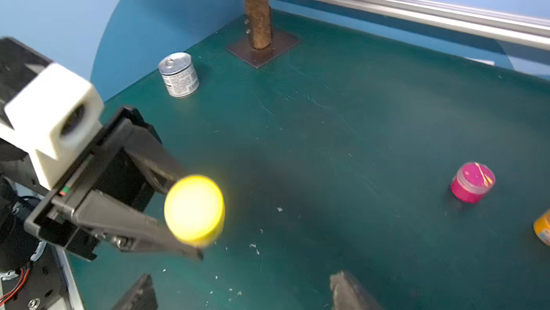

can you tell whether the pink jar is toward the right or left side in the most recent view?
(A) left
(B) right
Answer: B
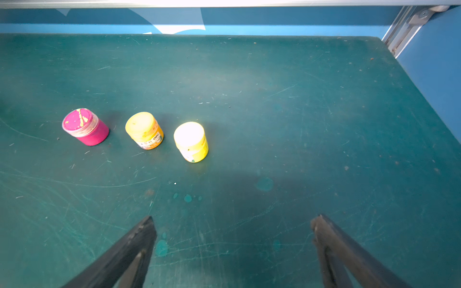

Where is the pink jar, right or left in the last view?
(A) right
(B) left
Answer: B
